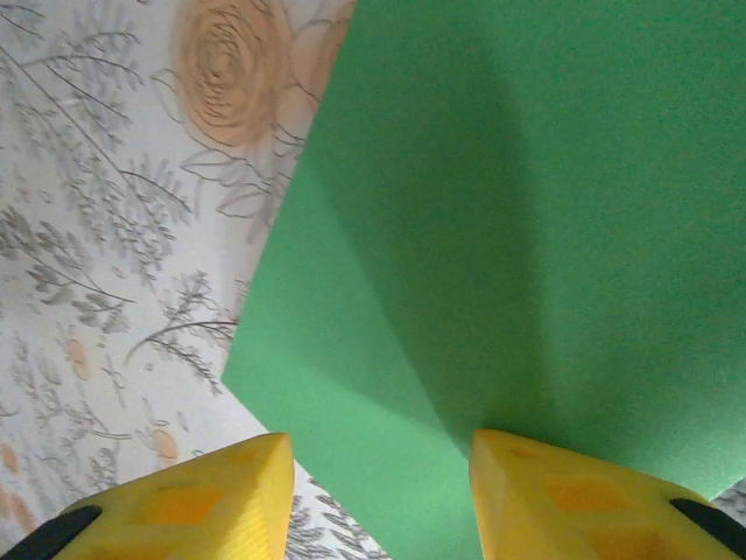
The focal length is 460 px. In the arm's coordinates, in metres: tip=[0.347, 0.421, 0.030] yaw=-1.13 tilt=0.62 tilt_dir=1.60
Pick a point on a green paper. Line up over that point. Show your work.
Green paper: at (506, 250)
Spot straight below the gripper: (406, 430)
Error right in the image: about 0.021 m
Error up in the image: about 0.042 m
Image right, in the arm's axes = (cos(yaw), sin(yaw)) = (cos(-1.13), sin(-1.13)) = (0.427, -0.904)
Image up, in the arm's axes = (-sin(yaw), cos(yaw)) = (0.904, 0.427)
Move = error right * image right + error up * image up = 0.021 * (0.427, -0.904) + 0.042 * (0.904, 0.427) = (0.047, -0.001) m
Target = tip + move = (0.347, 0.421) + (0.047, -0.001) = (0.394, 0.420) m
Length of the move = sqrt(0.047^2 + (-0.001)^2) = 0.047 m
Lined up before moving (within 0.02 m)? 0.047 >= 0.02, so no
